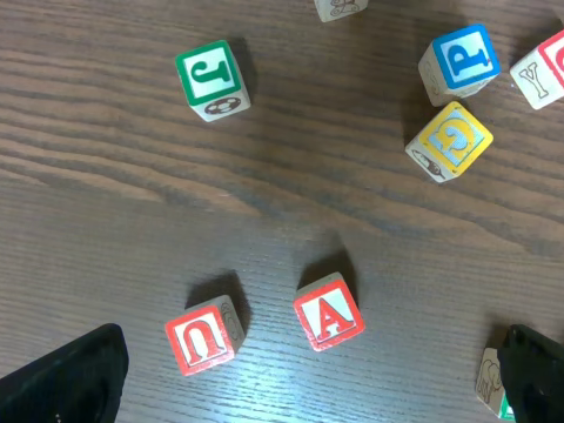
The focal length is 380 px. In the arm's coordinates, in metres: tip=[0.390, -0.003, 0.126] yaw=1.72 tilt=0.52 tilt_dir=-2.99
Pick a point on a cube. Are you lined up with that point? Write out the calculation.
Cube: at (326, 316)
Where the gripper would land: (307, 287)
Error right in the picture ≈ 0.009 m
Error up in the picture ≈ -0.014 m
Picture right, in the arm's axes = (cos(yaw), sin(yaw)) = (cos(1.72), sin(1.72)) = (-0.149, 0.989)
Picture up, in the arm's axes = (-sin(yaw), cos(yaw)) = (-0.989, -0.149)
Move = error right · picture right + error up · picture up = 0.009 · (-0.149, 0.989) + (-0.014) · (-0.989, -0.149) = (0.013, 0.011) m
Goal = tip + move = (0.390, -0.003) + (0.013, 0.011) = (0.403, 0.008) m
Length of the move = √(0.013² + 0.011²) = 0.017 m
Lined up (within 0.02 m)? 0.017 < 0.02, so yes
